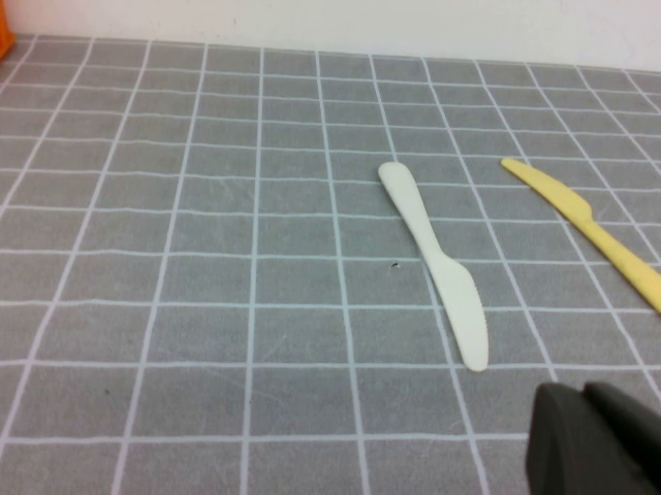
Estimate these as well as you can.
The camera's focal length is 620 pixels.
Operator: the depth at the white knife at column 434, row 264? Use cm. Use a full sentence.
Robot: In camera coordinates, the white knife at column 434, row 264 has a depth of 36.3cm.
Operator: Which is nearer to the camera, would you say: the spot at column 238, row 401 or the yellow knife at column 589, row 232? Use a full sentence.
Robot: Comparing how far the spot at column 238, row 401 and the yellow knife at column 589, row 232 are from the camera, the nearer is the spot at column 238, row 401.
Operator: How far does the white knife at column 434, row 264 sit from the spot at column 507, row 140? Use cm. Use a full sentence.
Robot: The distance of the spot at column 507, row 140 from the white knife at column 434, row 264 is about 16.6cm.
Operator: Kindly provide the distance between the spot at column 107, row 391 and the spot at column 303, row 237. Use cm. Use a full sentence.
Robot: distance from the spot at column 107, row 391 to the spot at column 303, row 237 is roughly 14.4cm
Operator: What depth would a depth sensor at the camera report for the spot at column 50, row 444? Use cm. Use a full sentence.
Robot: The estimated depth of the spot at column 50, row 444 from the camera is 26.1cm.
